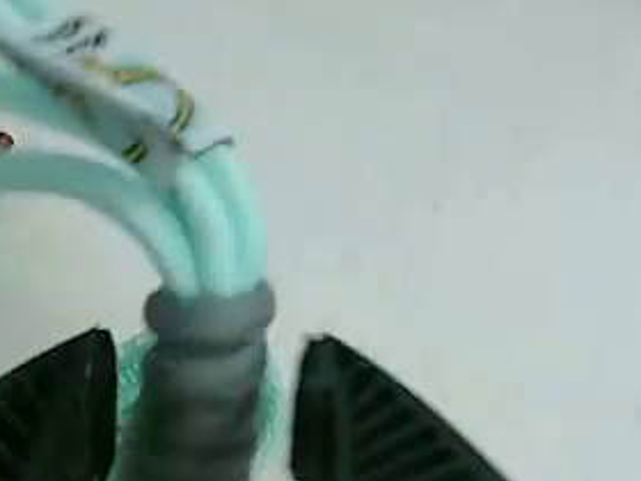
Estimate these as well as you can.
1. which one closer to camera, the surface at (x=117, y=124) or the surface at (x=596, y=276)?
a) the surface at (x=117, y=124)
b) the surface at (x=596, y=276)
a
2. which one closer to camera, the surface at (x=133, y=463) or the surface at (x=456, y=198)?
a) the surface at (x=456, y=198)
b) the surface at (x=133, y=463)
b
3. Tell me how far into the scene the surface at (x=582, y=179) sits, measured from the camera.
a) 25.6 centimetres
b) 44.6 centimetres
b
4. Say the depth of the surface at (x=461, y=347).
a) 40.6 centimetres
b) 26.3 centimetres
a
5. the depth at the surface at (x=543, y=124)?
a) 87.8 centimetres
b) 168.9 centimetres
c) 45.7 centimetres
c
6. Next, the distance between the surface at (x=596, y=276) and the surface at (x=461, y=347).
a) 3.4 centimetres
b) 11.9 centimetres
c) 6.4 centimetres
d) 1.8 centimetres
c
